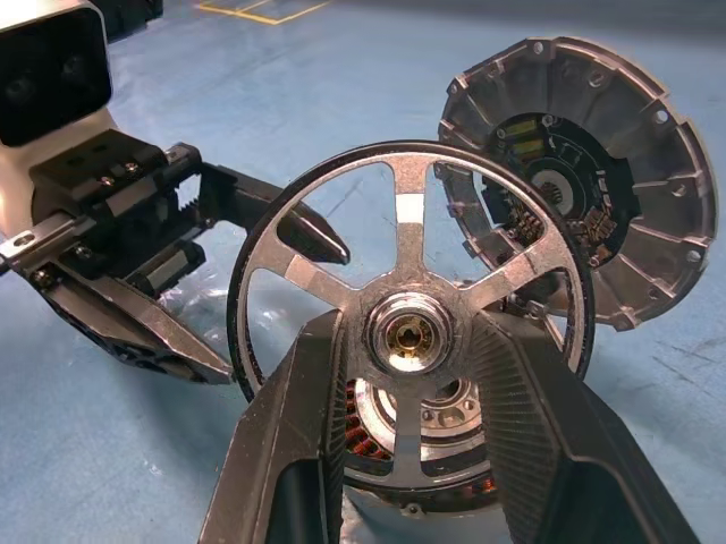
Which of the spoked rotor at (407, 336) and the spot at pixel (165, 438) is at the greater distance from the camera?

That's the spot at pixel (165, 438).

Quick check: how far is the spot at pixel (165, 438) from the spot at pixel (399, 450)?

I'd say 12.6 cm.

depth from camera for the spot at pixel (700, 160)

10.0 cm.

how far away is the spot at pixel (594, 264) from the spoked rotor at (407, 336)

Just about 7.7 cm.

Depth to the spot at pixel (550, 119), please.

About 12.7 cm from the camera.

